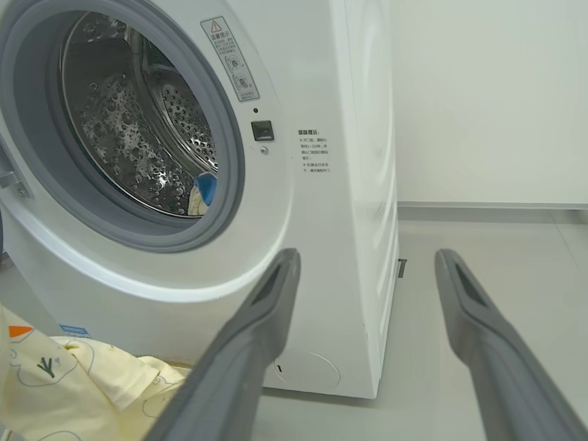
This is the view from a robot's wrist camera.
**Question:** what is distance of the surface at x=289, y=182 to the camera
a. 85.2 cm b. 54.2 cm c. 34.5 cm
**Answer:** c. 34.5 cm

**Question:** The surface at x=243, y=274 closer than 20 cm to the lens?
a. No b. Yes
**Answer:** a. No

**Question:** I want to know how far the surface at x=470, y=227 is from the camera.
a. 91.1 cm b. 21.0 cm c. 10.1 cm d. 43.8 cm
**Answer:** a. 91.1 cm

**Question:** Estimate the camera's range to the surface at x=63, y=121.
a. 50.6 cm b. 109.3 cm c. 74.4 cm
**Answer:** a. 50.6 cm

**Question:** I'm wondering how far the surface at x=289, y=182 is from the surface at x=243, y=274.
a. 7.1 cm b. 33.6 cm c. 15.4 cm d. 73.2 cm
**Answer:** c. 15.4 cm

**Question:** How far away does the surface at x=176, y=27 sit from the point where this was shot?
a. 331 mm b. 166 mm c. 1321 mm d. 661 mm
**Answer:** a. 331 mm

